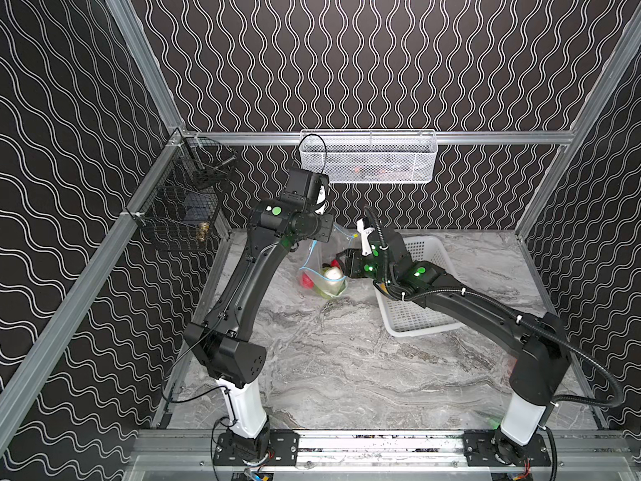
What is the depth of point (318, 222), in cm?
66.4
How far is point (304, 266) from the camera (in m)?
0.774
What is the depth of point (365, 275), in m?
0.726
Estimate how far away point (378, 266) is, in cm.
62.3
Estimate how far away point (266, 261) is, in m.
0.500
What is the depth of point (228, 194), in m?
1.144
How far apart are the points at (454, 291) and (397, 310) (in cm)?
47.6
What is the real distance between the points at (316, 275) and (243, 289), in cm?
29.7
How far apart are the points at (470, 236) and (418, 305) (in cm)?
71.6
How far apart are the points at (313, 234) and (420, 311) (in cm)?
27.4
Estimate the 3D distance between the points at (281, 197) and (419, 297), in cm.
31.7
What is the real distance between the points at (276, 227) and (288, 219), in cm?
2.3
